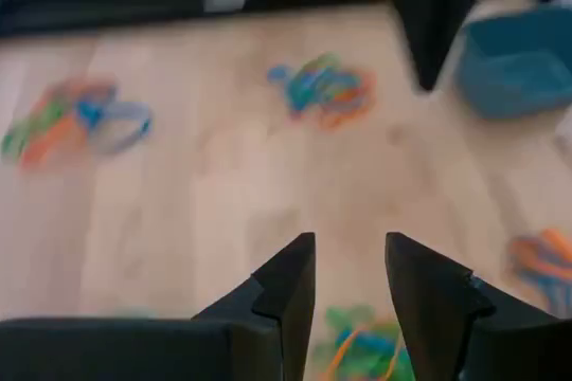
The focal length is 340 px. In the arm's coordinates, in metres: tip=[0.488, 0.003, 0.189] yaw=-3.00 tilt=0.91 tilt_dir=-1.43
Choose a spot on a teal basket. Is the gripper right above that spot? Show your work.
Teal basket: pixel (542, 53)
Going straight down, the gripper lands at: (333, 344)
Error right in the image ≈ 0.262 m
Error up in the image ≈ 0.324 m
Image right, in the arm's axes = (cos(yaw), sin(yaw)) = (cos(-3.00), sin(-3.00)) = (-0.990, -0.141)
Image up, in the arm's axes = (-sin(yaw), cos(yaw)) = (0.141, -0.990)
Move = error right × image right + error up × image up = 0.262 × (-0.990, -0.141) + 0.324 × (0.141, -0.990) = (-0.214, -0.358) m
Goal = tip + move = (0.488, 0.003) + (-0.214, -0.358) = (0.274, -0.355) m
Length of the move = √((-0.214)² + (-0.358)²) = 0.417 m
Lined up (within 0.02 m)? 0.417 ≥ 0.02, so no
